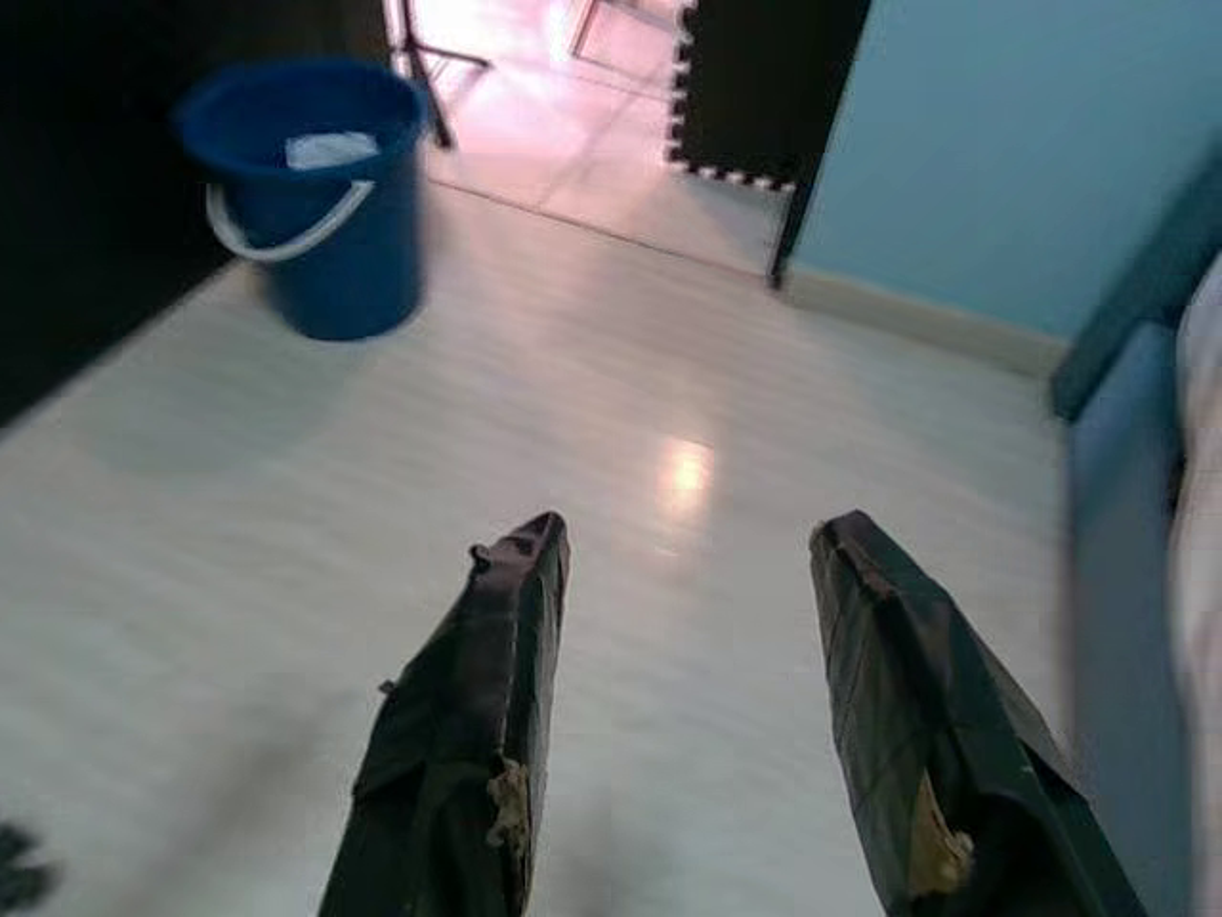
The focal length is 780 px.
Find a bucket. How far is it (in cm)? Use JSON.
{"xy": [333, 230], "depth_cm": 92.2}
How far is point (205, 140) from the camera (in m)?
0.908
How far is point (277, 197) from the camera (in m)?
0.889
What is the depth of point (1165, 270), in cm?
86.9
